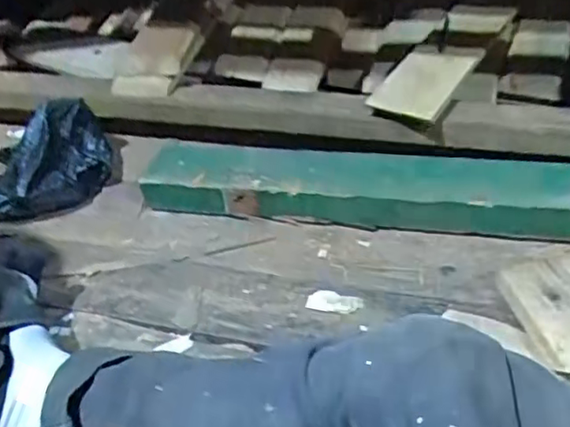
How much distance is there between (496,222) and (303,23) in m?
0.659

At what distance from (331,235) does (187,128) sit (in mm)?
400

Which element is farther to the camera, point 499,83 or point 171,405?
point 499,83

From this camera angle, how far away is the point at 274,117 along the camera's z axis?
1.017 meters

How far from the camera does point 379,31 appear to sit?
48.26 inches

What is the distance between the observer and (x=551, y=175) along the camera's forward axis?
83.5 centimetres

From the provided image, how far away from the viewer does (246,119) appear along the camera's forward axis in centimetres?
103.2

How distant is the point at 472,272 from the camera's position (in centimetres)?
79.8

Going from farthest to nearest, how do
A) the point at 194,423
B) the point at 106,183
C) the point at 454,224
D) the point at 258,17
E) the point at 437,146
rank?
the point at 258,17 > the point at 106,183 > the point at 437,146 > the point at 454,224 > the point at 194,423

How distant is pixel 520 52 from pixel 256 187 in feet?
2.017

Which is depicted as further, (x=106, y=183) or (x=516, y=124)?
(x=106, y=183)

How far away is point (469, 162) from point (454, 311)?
0.246 metres

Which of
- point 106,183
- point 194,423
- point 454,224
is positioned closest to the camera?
point 194,423

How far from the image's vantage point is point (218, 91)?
3.436 feet

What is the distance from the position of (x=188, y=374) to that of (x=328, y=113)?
0.546 m

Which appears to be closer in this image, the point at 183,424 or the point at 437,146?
the point at 183,424

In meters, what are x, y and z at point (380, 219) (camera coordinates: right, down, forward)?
(0.138, 0.009, 0.874)

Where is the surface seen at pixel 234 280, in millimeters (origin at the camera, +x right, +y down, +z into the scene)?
(-68, 90, 825)

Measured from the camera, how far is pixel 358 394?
1.511 feet

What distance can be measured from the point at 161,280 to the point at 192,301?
6.8 centimetres

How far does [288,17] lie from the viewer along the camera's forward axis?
1212mm

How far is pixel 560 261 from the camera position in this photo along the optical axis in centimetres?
77.7

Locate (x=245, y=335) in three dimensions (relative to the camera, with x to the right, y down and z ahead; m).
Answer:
(-0.048, 0.148, 0.737)
